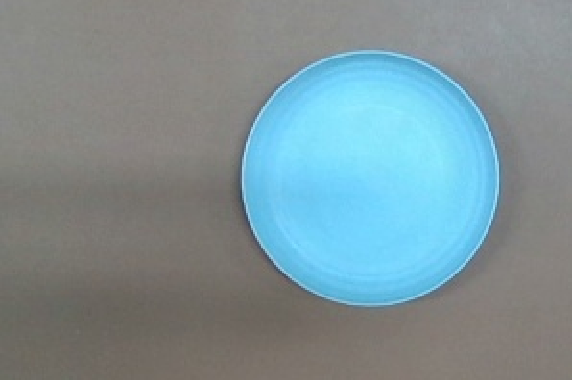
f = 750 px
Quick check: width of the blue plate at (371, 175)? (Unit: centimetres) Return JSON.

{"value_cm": 20.2}

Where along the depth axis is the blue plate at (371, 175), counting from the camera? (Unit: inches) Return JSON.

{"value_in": 23.4}

